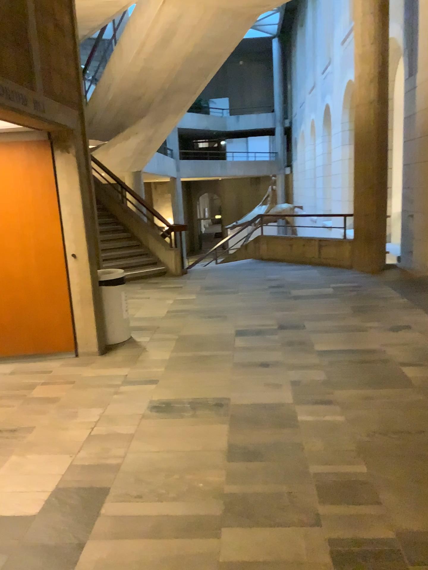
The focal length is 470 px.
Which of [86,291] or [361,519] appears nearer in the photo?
[361,519]

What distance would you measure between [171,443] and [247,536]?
0.90 m

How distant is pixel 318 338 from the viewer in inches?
182

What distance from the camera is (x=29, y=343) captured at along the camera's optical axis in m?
4.52

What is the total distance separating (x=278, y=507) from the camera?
88.2 inches

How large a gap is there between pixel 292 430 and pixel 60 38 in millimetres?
4131

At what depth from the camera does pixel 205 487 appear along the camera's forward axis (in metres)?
2.43

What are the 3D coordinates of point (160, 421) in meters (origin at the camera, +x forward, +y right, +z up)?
(3.15, -0.35, -0.95)

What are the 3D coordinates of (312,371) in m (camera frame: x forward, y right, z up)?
(3.83, 0.80, -0.75)

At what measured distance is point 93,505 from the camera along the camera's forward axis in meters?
2.34

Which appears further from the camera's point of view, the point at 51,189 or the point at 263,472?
the point at 51,189

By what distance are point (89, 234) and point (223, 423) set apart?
2287 millimetres

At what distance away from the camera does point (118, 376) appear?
13.1ft

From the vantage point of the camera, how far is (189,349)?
14.8 feet

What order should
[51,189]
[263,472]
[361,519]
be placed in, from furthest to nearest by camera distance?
[51,189] > [263,472] > [361,519]

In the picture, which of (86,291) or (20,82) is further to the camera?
(86,291)

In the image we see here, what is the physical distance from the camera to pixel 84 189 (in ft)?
14.1

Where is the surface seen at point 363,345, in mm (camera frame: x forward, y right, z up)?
(4379, 1391, -615)

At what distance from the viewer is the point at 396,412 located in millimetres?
3086

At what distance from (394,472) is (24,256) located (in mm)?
3501

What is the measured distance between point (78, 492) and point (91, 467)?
0.71 feet

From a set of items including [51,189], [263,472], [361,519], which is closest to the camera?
[361,519]

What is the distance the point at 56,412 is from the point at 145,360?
3.51 ft
